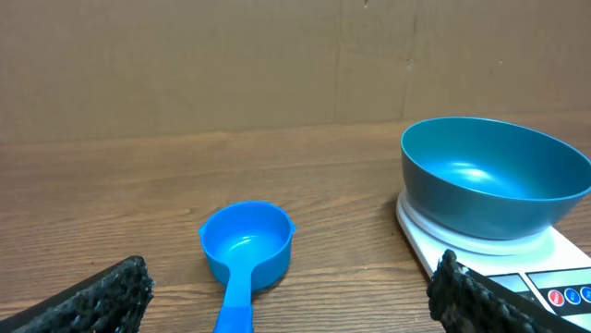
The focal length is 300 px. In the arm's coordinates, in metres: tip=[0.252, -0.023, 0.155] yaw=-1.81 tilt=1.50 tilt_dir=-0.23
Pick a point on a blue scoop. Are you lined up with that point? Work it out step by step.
Blue scoop: pixel (247, 231)
Where the gripper would land if it went straight down: below the image
Error right in the image ≈ -0.055 m
Error up in the image ≈ 0.185 m
Image right, in the arm's axes = (cos(yaw), sin(yaw)) = (cos(-1.81), sin(-1.81)) = (-0.237, -0.972)
Image up, in the arm's axes = (-sin(yaw), cos(yaw)) = (0.972, -0.237)
Move = error right × image right + error up × image up = -0.055 × (-0.237, -0.972) + 0.185 × (0.972, -0.237) = (0.193, 0.010) m
New position = tip + move = (0.252, -0.023) + (0.193, 0.010) = (0.445, -0.013) m
Distance to move = √(0.193² + 0.010²) = 0.193 m
Lined up (within 0.02 m)? 0.193 ≥ 0.02, so no
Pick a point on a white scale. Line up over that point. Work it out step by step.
White scale: pixel (536, 264)
Where the gripper would land if it went straight down: below the image
Error right in the image ≈ 0.225 m
Error up in the image ≈ 0.132 m
Image right, in the arm's axes = (cos(yaw), sin(yaw)) = (cos(-1.81), sin(-1.81)) = (-0.237, -0.972)
Image up, in the arm's axes = (-sin(yaw), cos(yaw)) = (0.972, -0.237)
Move = error right × image right + error up × image up = 0.225 × (-0.237, -0.972) + 0.132 × (0.972, -0.237) = (0.075, -0.250) m
New position = tip + move = (0.252, -0.023) + (0.075, -0.250) = (0.327, -0.273) m
Distance to move = √(0.075² + (-0.250)²) = 0.261 m
Lined up to begin with (within 0.02 m)? 0.261 ≥ 0.02, so no
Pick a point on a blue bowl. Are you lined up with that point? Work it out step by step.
Blue bowl: pixel (497, 179)
Where the gripper would land if it went straight down: below the image
Error right in the image ≈ 0.239 m
Error up in the image ≈ 0.237 m
Image right, in the arm's axes = (cos(yaw), sin(yaw)) = (cos(-1.81), sin(-1.81)) = (-0.237, -0.972)
Image up, in the arm's axes = (-sin(yaw), cos(yaw)) = (0.972, -0.237)
Move = error right × image right + error up × image up = 0.239 × (-0.237, -0.972) + 0.237 × (0.972, -0.237) = (0.174, -0.288) m
New position = tip + move = (0.252, -0.023) + (0.174, -0.288) = (0.426, -0.311) m
Distance to move = √(0.174² + (-0.288)²) = 0.336 m
Lined up (within 0.02 m)? 0.336 ≥ 0.02, so no
